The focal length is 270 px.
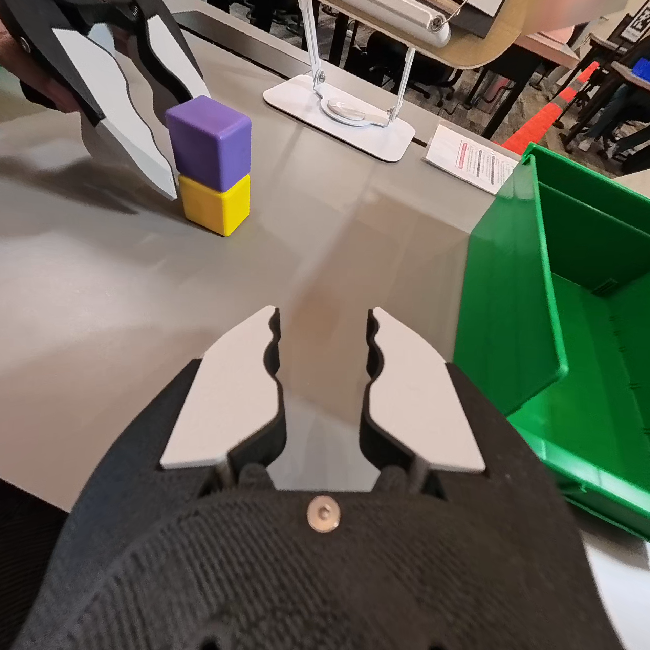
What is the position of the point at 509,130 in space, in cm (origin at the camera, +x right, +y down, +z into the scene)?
(207.0, -218.0, 306.2)

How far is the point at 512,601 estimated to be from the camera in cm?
4.1

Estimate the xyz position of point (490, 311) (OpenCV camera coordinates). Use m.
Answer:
(0.122, -0.010, 0.201)

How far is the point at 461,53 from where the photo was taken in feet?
0.940

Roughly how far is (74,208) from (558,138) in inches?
191.26

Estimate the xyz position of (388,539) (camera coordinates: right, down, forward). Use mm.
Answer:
(11, 37, 47)

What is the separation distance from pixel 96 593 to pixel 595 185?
42.5 cm

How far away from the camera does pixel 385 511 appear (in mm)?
51

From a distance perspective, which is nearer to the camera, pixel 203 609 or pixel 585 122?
pixel 203 609

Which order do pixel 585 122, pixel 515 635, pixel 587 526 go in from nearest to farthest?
pixel 515 635 < pixel 587 526 < pixel 585 122

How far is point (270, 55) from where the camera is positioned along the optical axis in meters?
0.502

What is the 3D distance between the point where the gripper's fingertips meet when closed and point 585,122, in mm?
4772

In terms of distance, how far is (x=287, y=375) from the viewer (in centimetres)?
19.1

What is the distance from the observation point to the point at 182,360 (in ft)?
0.587

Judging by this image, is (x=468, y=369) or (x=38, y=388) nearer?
(x=38, y=388)

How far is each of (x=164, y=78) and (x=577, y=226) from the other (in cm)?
41.8

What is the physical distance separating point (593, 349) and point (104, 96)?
461 mm

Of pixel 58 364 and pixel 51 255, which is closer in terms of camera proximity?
pixel 58 364

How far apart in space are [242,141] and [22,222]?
0.174m

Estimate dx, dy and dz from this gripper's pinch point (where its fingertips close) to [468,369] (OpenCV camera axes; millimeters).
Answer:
(104, 39, 52)

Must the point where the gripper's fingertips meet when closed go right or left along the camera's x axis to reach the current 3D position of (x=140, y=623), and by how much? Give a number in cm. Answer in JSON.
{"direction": "left", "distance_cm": 2.6}

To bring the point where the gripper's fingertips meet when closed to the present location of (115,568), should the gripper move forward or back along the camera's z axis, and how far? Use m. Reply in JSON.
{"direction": "back", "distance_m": 0.102}

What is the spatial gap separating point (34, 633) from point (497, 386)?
18.0 cm

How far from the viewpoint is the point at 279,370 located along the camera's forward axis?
0.631 feet

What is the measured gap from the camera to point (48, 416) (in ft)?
0.479

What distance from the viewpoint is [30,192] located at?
21.7cm

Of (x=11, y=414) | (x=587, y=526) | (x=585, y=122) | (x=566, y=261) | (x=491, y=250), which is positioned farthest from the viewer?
(x=585, y=122)
